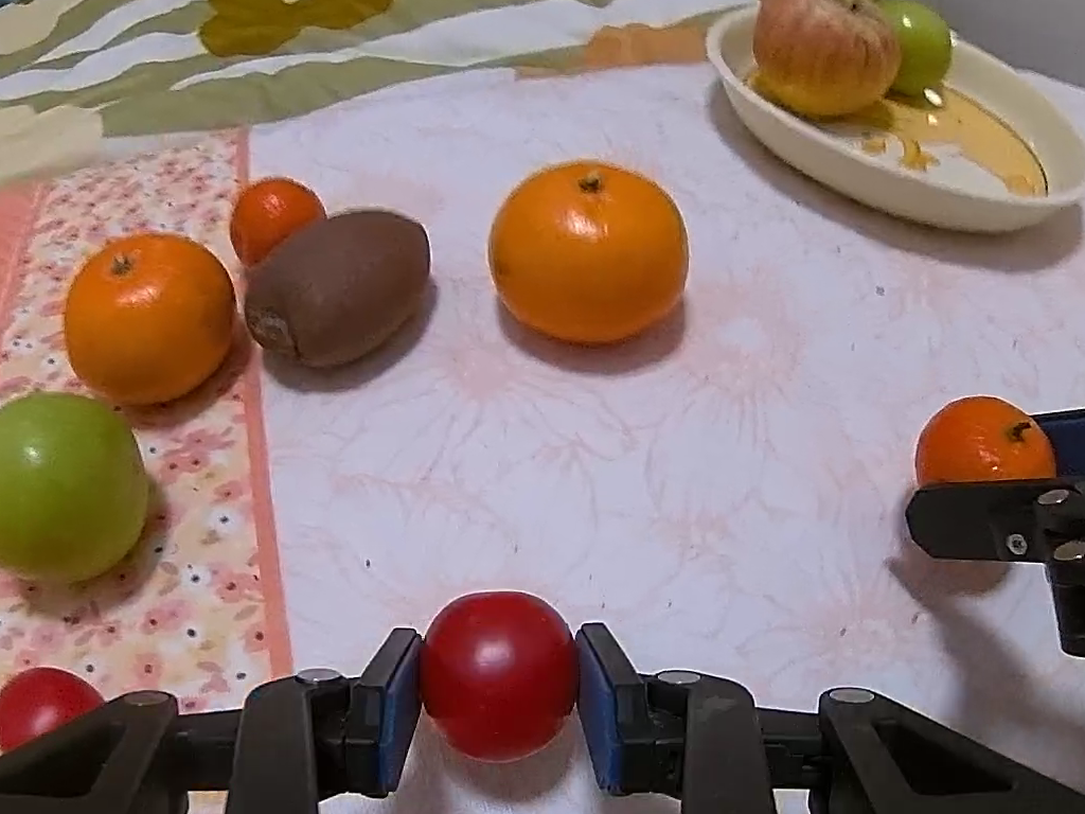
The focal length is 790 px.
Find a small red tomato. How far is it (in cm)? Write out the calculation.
Position in the image: (499, 676)
Edge pixels: (499, 591), (499, 762)
Apparent span = 762 - 591 = 171 px
Physical span ≈ 3.2 cm
Distance from the camera = focal length × physical span / apparent span = 790 × 3.2 / 171 = 14.8 cm
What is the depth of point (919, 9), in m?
0.32
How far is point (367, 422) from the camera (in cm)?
23.4
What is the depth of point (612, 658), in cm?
12.9
